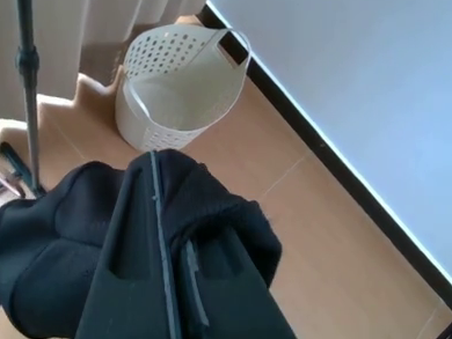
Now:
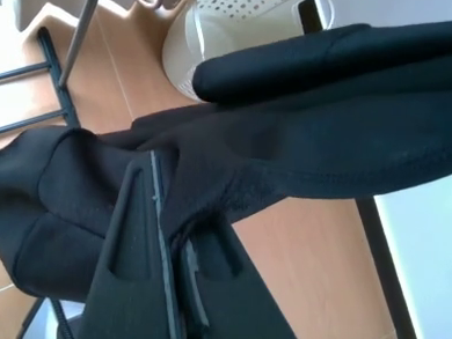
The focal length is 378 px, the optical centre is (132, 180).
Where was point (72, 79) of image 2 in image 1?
[43, 177]
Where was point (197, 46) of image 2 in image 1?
[141, 111]
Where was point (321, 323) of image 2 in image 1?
[366, 319]
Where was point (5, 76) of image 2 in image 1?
out of view
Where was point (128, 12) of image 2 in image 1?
[73, 100]
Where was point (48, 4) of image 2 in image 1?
[0, 120]
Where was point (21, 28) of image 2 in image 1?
out of view
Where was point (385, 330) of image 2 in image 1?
[431, 302]
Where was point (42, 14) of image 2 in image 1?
out of view
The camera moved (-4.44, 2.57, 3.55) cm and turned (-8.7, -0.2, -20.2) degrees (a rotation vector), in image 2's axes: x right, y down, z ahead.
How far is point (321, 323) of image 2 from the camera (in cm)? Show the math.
Match in image 1: (366, 319)
Lens distortion: small
Without the rotation = (366, 319) rotated by (8.7, 0.2, 20.2) degrees = (305, 325)
Parallax in x = 305 − 321 = -16 px
Pixels from centre = 305 − 132 = 173 px
Depth = (focal length × move right − pixels from centre × move ahead) ÷ parallax = (378 × (-4.44) − 173 × 3.55) ÷ (-16) = (-1678.32 − 614.15) ÷ (-16) = -2292.47 ÷ (-16) = 143.3 cm
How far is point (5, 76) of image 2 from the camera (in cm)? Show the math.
Match in image 1: out of view, so can't triangulate
Depth by eye ≈ 115.7 cm
